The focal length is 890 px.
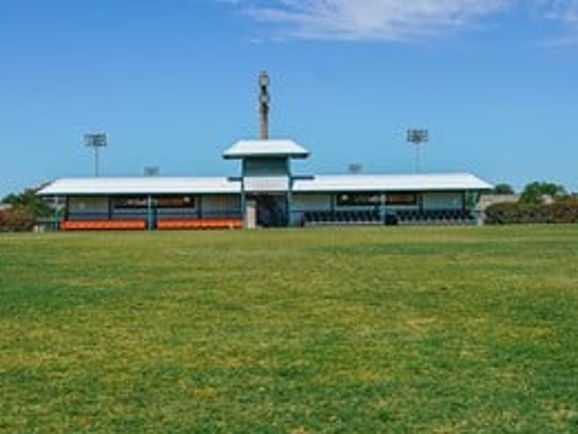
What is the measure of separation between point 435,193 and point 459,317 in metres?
55.4

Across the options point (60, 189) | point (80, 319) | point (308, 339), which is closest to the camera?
point (308, 339)

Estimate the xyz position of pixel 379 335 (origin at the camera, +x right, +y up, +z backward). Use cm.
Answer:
(77, -101, -768)

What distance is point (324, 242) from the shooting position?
2930 centimetres

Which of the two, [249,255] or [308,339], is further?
[249,255]

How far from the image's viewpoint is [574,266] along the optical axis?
15.5 m

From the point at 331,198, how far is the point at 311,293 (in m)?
52.6

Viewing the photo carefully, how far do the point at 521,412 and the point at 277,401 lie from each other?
4.46 feet

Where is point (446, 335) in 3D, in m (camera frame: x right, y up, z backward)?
(1.33, -1.00, -7.67)

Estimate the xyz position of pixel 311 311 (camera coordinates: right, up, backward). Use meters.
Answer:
(0.23, -0.99, -9.45)

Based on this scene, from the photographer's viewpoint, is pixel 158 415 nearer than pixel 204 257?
Yes

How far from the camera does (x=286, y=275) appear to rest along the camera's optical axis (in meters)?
14.4

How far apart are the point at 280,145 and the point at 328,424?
56.3 metres

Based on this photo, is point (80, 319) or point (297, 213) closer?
point (80, 319)

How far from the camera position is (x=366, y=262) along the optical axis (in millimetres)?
17716

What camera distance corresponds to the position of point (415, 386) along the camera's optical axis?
562 centimetres

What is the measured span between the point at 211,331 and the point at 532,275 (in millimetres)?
7262

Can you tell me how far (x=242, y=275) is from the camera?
47.3 feet

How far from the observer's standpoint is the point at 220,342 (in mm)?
7322

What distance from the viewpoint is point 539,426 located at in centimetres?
471

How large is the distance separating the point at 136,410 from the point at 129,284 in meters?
7.87

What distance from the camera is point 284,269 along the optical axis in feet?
52.6

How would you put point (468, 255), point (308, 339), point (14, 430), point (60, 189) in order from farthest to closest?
point (60, 189) → point (468, 255) → point (308, 339) → point (14, 430)
